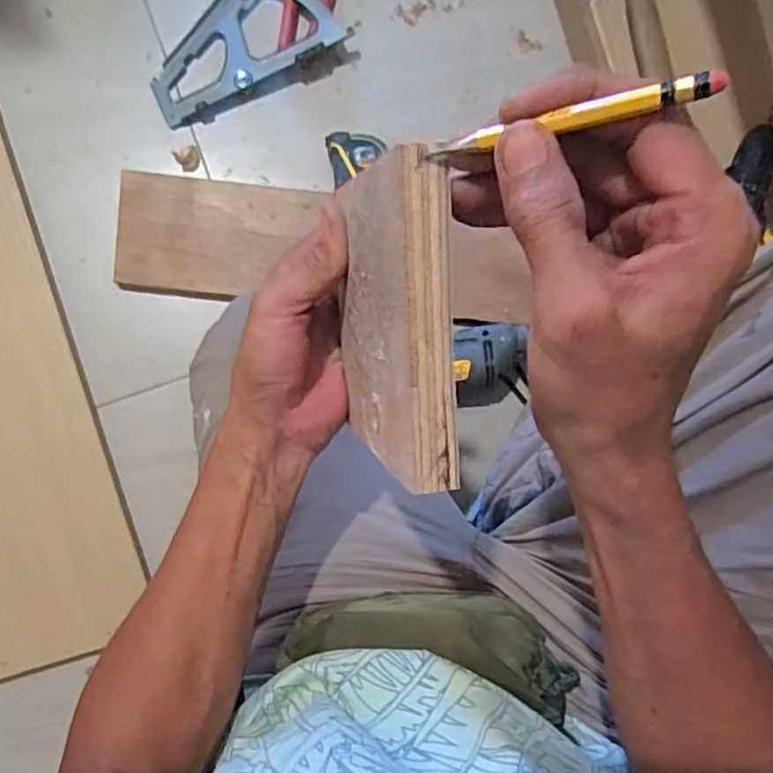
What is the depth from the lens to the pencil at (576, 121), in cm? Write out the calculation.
Edge pixels: (426, 157), (727, 79)
Real span parallel to the image plane ~ 10.8 cm
Span in pixels = sqrt((727 - 426)**2 + (157 - 79)**2) = 311 px
Focal length ~ 650 px
Distance = focal length * real span / span in pixels = 650 * 10.8 / 311 = 22.6 cm
